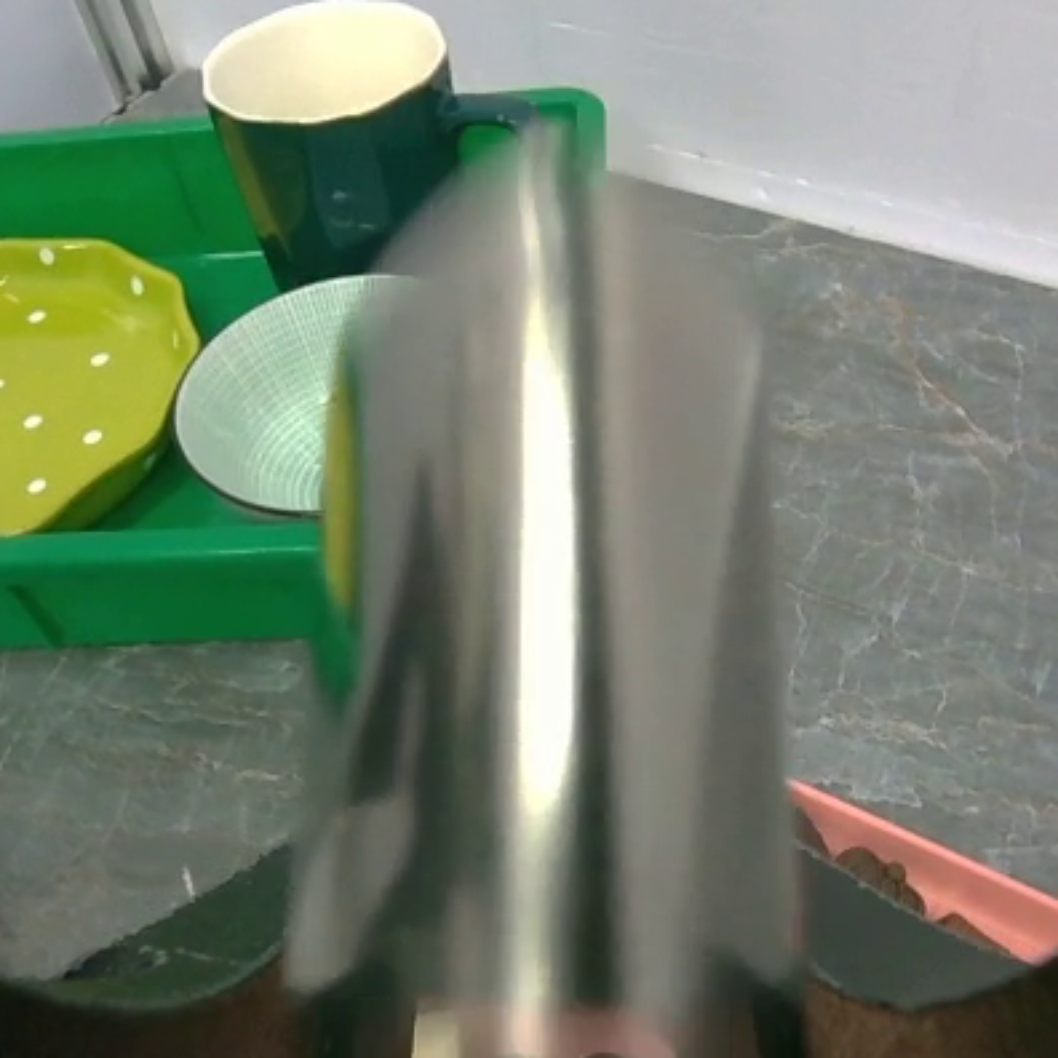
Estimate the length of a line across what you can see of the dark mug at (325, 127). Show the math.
Real size: about 8.9 cm
Opposite edges: (246, 200), (437, 25)
Size in pixels = sqrt((437 - 246)^2 + (200 - 25)^2) = 259 px
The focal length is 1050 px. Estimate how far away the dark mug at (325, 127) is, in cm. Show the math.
Distance = focal length * real size / size in pixels = 1050 * 8.9 / 259 = 36.1 cm
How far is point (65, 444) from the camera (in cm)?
40.0
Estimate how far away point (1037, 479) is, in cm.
36.5
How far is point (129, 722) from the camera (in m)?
0.336
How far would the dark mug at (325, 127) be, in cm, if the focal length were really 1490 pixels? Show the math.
Distance = focal length * real size / size in pixels = 1490 * 8.9 / 259 = 51.2 cm
